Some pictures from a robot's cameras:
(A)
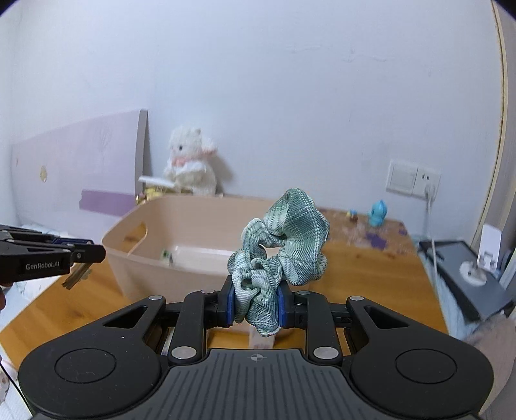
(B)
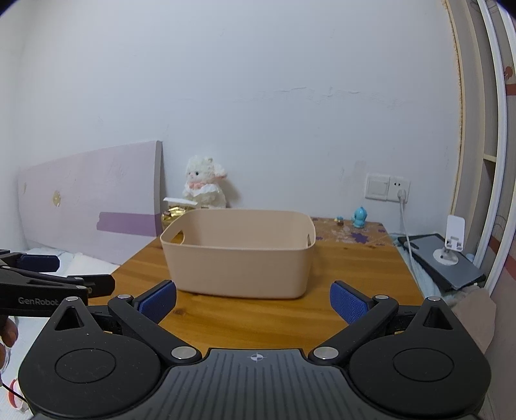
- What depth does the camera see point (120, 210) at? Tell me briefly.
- That's 949 mm.
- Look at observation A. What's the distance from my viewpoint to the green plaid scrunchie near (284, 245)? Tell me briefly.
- Depth: 134 mm.
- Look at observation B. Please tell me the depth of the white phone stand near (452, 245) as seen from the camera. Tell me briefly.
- 557 mm or so.
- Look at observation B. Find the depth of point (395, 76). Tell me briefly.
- 626 mm or so.
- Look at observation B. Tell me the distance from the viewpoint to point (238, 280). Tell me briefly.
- About 433 mm.
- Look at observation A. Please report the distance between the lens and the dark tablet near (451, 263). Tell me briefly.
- Around 513 mm.
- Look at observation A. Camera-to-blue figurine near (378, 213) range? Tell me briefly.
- That's 602 mm.
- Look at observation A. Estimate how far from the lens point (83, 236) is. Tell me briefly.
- It's 932 mm away.
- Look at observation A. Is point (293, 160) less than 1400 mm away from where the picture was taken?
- yes
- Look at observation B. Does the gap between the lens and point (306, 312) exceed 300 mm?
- yes
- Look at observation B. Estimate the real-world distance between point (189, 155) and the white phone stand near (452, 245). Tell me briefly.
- ~987 mm
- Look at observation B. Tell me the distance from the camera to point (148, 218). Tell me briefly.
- Point (148, 218) sits about 923 mm away.
